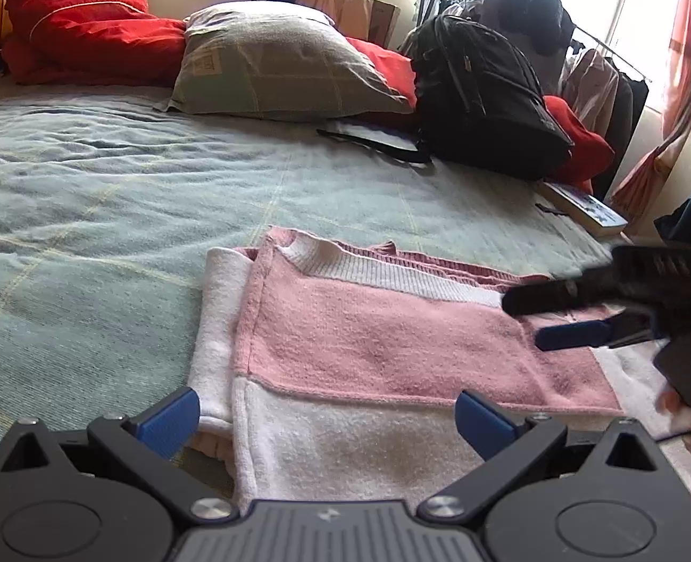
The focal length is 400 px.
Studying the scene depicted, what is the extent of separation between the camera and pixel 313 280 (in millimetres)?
300

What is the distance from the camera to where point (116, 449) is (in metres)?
0.07

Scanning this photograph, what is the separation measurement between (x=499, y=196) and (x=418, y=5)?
182.0 centimetres

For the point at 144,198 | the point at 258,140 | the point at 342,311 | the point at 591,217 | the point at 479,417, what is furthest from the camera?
the point at 591,217

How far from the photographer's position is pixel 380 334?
0.846ft

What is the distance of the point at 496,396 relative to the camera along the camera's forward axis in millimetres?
236

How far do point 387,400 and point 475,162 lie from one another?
0.67m

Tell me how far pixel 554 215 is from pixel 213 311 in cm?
69.9

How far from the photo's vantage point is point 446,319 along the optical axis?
11.47 inches

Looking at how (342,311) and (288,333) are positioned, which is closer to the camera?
(288,333)

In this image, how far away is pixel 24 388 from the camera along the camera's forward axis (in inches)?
6.42

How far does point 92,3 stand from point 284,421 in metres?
1.09

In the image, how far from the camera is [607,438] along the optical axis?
0.236ft

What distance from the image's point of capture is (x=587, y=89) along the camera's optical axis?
5.420 ft

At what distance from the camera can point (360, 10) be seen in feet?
5.12

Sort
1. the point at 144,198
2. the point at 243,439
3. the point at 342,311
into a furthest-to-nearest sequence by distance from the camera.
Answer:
the point at 144,198, the point at 342,311, the point at 243,439

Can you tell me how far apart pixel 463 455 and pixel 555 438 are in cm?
14.1

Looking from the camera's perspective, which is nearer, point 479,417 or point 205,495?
point 205,495

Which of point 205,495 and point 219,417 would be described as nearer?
point 205,495

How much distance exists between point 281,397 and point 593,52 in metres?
2.37

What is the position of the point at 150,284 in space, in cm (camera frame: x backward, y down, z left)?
(-25.8, 0.2, 13.8)

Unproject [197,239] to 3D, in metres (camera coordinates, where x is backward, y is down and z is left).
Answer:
(-0.320, -0.036, 0.125)

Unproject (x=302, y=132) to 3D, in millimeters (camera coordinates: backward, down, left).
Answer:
(-652, -257, 73)
